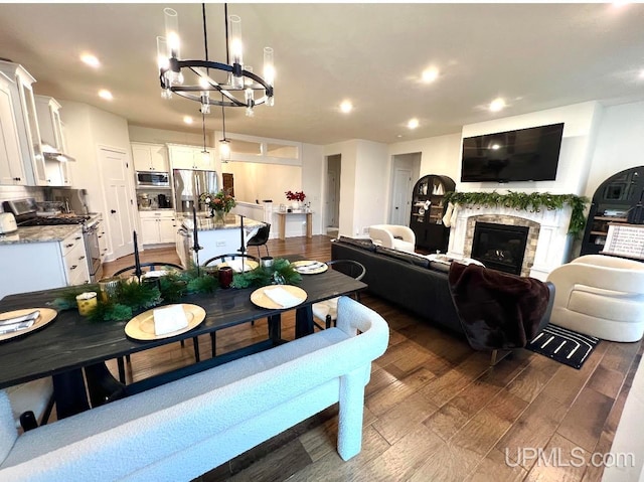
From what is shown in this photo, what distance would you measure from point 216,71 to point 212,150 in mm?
3653

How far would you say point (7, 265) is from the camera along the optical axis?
89.5 inches

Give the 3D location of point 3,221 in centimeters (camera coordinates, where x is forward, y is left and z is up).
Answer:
(240, 300, 18)

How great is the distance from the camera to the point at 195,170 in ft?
19.7

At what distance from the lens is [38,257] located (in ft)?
7.74

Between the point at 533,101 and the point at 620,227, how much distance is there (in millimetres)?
2148

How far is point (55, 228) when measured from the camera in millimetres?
2785

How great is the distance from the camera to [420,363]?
7.04 feet

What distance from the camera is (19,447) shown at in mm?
895

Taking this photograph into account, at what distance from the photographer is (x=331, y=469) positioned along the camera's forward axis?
4.38 feet

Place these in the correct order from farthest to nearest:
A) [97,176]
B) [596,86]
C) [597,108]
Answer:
[97,176] → [597,108] → [596,86]

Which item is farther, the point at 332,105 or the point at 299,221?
the point at 299,221

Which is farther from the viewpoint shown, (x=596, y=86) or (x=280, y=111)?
(x=280, y=111)

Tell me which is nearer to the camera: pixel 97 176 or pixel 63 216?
pixel 63 216

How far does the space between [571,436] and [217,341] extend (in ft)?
8.74

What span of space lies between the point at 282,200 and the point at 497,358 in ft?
23.8

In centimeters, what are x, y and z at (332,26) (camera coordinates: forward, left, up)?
(216, -9, 182)

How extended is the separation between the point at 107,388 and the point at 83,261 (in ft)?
8.18

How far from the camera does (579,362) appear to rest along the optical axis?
2158 mm

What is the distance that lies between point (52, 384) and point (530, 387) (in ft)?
9.78

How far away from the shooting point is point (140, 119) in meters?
5.18

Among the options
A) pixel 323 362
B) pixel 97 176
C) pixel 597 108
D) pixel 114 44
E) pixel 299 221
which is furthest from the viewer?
pixel 299 221

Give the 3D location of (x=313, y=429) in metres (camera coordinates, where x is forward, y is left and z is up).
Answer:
(1.56, 0.05, -1.15)
